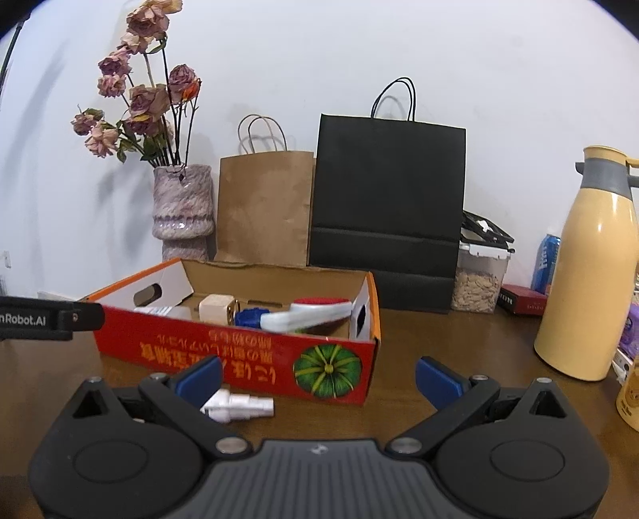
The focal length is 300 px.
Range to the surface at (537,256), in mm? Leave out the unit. 541
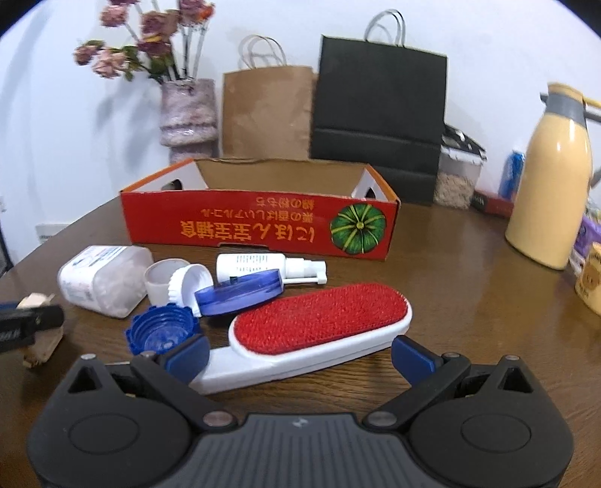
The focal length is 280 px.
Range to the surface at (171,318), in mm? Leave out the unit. 187
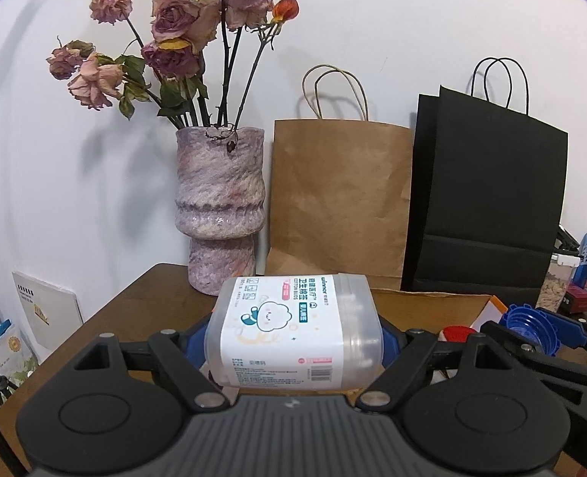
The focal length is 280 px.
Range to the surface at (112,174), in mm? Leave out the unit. 487
